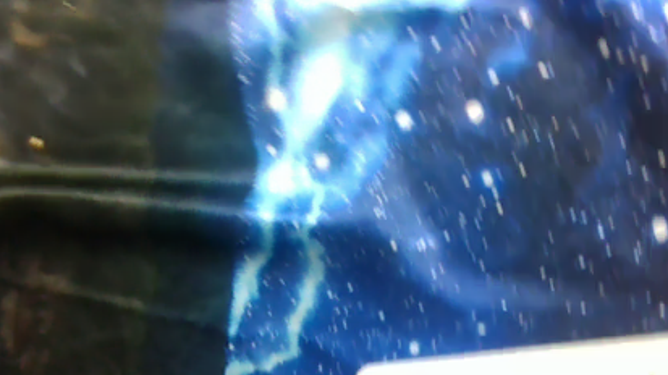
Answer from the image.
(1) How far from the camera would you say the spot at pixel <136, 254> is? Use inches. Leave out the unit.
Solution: 16.7
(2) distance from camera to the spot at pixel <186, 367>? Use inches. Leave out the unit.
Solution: 16.4
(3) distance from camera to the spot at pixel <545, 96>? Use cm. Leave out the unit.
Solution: 39.3
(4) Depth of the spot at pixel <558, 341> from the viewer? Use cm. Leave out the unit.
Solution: 38.5
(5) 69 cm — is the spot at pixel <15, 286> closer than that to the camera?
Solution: Yes
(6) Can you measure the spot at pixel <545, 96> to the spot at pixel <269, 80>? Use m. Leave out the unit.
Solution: 0.153
